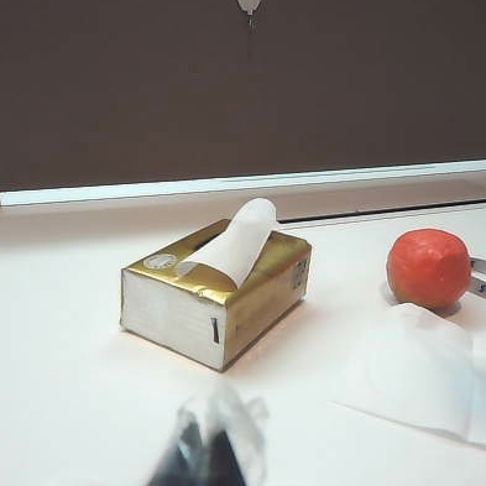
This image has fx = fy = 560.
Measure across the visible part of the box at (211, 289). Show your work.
Actual span ≈ 13.1 cm
Edges: (131, 265), (284, 312)
Span in pixels = √((284 - 131)² + (312 - 265)²) = 160 px
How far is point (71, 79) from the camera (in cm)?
63.0
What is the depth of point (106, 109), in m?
0.659
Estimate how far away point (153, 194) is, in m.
0.746
